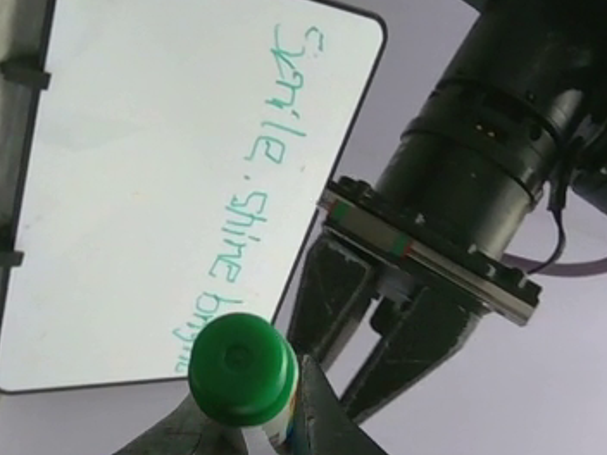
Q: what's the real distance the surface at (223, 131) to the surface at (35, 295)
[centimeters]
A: The distance is about 21.9 cm.
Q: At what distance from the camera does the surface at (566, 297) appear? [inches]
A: 36.2 in.
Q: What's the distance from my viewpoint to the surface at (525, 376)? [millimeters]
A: Somewhere near 855 mm.
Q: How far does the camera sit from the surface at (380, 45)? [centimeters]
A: Approximately 63.3 cm.
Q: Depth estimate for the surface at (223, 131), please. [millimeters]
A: Depth: 599 mm.
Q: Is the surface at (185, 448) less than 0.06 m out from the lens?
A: Nope.
